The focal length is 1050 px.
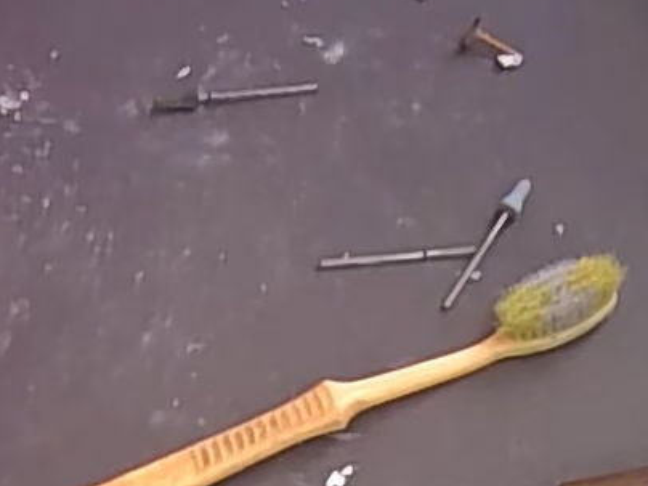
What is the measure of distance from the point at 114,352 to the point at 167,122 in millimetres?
84

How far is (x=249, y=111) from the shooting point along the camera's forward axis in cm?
33.7

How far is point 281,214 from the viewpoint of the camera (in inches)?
12.25

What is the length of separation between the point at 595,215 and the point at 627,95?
5.4 cm

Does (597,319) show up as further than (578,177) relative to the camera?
No

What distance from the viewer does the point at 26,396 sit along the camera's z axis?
279 millimetres

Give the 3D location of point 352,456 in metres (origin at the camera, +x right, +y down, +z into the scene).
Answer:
(0.007, 0.051, 0.263)

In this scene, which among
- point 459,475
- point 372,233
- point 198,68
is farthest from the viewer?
point 198,68

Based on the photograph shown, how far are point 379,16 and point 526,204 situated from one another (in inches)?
3.87

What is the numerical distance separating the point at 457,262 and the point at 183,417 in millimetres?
85

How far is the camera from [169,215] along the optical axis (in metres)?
0.312

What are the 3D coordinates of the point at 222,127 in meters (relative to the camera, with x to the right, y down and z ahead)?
(-0.032, -0.037, 0.334)

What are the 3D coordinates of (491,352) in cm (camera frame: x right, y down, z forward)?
(4.4, 2.8, 27.4)

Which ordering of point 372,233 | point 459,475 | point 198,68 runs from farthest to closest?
point 198,68
point 372,233
point 459,475

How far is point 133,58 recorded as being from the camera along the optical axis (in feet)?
1.152

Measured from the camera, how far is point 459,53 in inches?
13.71

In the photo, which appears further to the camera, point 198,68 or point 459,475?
point 198,68

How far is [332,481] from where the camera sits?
26.0cm

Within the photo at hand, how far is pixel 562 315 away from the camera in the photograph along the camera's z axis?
0.875 ft

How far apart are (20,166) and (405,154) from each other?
11.8 centimetres

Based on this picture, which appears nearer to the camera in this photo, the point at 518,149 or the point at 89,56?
the point at 518,149

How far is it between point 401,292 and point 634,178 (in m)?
0.083

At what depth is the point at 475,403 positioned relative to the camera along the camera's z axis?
0.887 ft
